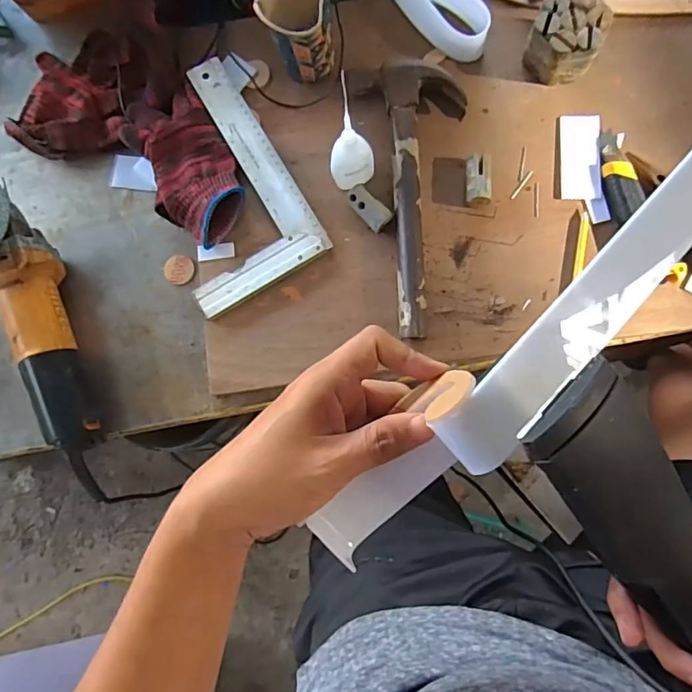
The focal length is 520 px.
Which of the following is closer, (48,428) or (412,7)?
(48,428)

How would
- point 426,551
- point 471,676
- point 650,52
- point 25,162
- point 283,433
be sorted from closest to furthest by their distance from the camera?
point 283,433 → point 471,676 → point 426,551 → point 650,52 → point 25,162

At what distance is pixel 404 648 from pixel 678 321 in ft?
1.305

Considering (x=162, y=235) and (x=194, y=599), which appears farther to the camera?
(x=162, y=235)

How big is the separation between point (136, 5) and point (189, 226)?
0.725 feet

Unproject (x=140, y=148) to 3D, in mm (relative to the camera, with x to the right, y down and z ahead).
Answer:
(-224, -216, 573)

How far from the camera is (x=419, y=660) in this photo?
0.405m

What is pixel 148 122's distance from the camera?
0.578m

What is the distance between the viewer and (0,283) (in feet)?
1.700

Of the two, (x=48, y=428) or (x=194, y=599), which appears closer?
(x=194, y=599)

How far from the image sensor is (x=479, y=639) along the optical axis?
16.17 inches

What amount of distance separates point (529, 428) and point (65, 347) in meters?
0.487

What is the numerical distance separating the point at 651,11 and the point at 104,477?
4.422 feet

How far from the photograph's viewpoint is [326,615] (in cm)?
49.2

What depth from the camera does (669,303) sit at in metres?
0.514

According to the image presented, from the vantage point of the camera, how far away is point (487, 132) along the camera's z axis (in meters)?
0.555

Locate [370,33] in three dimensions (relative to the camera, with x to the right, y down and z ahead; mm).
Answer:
(26, -341, 573)

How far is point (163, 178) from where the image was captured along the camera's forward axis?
56.2cm

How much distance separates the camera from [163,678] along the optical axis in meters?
0.268

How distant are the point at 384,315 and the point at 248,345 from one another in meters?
0.144

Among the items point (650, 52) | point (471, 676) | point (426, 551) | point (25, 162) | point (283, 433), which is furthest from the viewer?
point (25, 162)

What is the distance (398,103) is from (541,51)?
0.490 ft

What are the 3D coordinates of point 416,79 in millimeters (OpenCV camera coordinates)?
(73, -274, 540)
